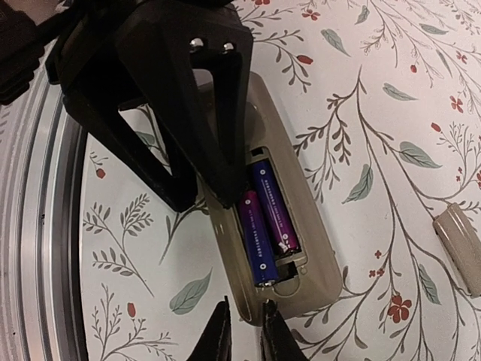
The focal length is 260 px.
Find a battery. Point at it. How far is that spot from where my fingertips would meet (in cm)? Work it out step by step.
Where the fingertips would meet: at (245, 310), depth: about 9.3 cm
Battery: at (256, 240), depth: about 10.1 cm
Ahead = object depth - fingertip depth = 10.1 - 9.3 = 0.8 cm
Right of the fingertips: about 0.5 cm
Down from the fingertips: about -2.8 cm
Straight-line distance = sqrt(ahead^2 + right^2 + down^2) = sqrt(0.8^2 + 0.5^2 + (-2.8)^2) = 3.0 cm
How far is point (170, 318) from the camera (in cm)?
12.0
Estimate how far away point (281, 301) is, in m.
0.097
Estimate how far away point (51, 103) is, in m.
0.179
